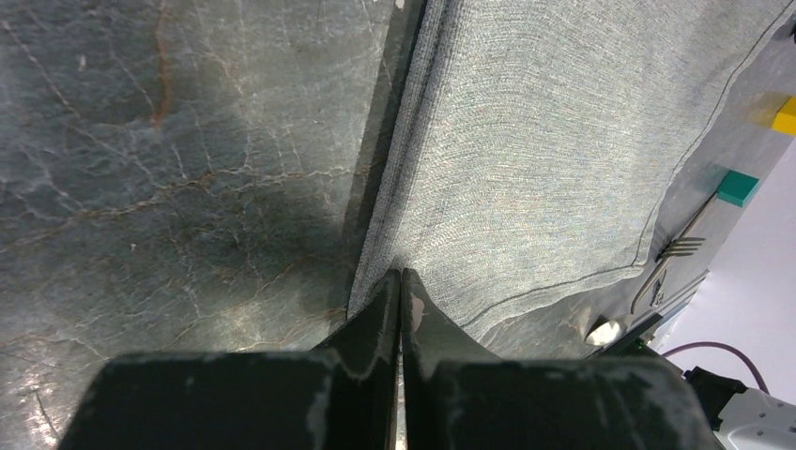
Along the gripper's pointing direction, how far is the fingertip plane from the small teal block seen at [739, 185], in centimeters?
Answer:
Approx. 20.8 centimeters
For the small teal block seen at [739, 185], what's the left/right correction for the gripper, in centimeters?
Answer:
34.3 centimeters right
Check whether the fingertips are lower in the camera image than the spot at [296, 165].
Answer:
Yes
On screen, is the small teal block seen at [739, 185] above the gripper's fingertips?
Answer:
Yes
